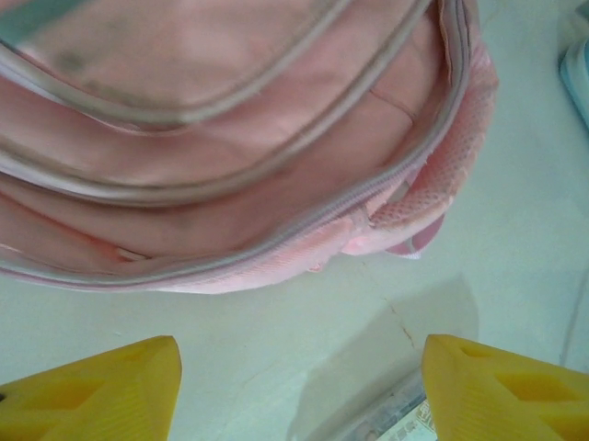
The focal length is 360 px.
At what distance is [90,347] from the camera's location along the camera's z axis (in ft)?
0.50

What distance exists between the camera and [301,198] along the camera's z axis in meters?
0.14

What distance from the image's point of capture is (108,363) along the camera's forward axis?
2.99 inches

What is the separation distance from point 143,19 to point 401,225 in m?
0.12

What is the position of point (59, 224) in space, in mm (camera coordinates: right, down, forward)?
(-76, 2, 116)

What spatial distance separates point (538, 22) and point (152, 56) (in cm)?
38.0

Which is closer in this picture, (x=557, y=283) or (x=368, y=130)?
(x=368, y=130)

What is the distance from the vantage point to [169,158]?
122 millimetres

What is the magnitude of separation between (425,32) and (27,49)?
166mm

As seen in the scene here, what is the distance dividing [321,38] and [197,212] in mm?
81

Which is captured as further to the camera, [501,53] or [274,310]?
[501,53]

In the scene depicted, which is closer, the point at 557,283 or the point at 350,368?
the point at 350,368

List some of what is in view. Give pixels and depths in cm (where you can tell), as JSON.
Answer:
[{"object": "bag", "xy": [230, 138], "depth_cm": 12.8}, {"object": "clear packet", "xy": [386, 424]}]

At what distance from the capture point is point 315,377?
192 millimetres

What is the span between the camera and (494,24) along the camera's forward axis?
0.31m

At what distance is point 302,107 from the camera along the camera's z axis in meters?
0.14

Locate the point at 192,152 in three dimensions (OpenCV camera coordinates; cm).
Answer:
(-3.5, -2.3, 12.4)

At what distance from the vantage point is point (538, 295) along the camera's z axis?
278mm
